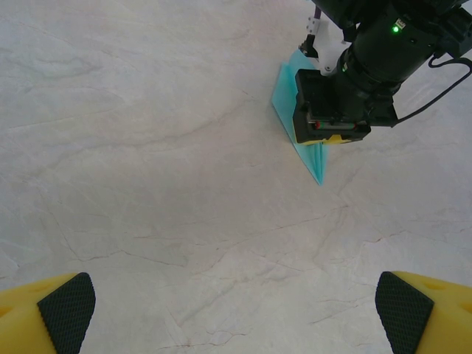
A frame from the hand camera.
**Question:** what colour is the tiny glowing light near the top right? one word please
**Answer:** green

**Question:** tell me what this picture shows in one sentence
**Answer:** a pale marble-patterned surface seen between two yellow and black gripper fingers, with a black robotic device at the top right by a flat teal object.

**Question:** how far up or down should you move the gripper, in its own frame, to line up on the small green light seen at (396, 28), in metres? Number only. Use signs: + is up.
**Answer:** 0.079

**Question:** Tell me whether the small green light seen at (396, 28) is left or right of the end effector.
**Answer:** right

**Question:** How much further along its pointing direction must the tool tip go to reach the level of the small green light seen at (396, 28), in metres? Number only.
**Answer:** 0.163

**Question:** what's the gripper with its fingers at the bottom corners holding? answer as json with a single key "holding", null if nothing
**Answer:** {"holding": null}

